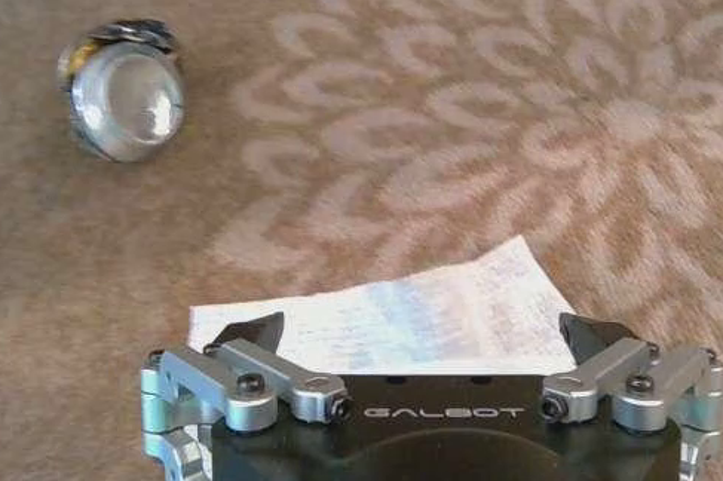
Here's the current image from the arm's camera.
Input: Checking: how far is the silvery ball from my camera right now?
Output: 30.4 centimetres
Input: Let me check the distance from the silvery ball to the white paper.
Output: 18.1 centimetres
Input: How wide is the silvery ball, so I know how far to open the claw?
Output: 5.9 centimetres
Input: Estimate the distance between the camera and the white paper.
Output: 27.3 centimetres
